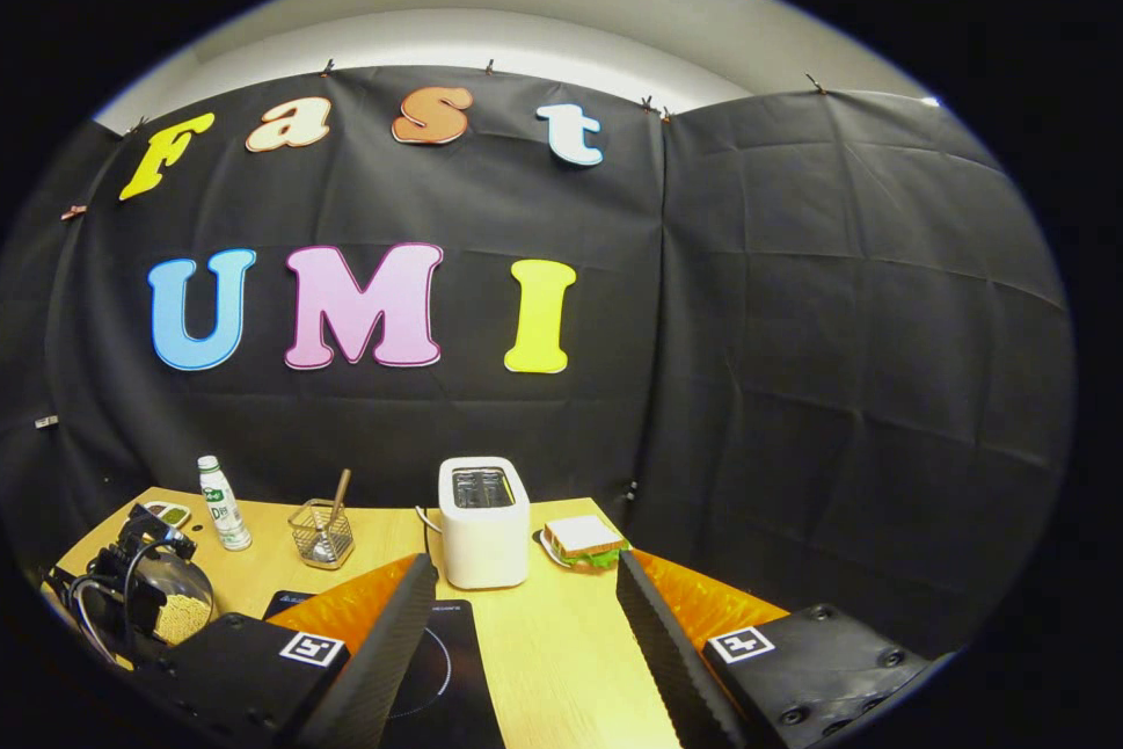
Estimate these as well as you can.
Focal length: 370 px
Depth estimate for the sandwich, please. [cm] About 57 cm from the camera.
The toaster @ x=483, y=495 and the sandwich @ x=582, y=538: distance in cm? Around 19 cm.
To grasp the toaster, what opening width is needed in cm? Something like 12 cm.
